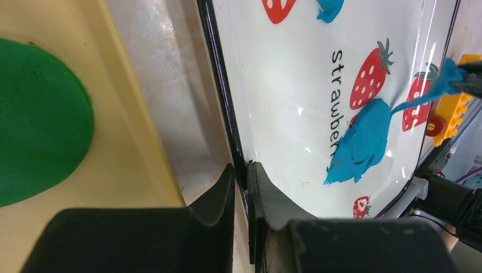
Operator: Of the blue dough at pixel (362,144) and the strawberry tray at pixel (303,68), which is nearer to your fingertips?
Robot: the strawberry tray
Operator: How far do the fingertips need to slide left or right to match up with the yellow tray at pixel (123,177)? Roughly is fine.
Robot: 58 mm left
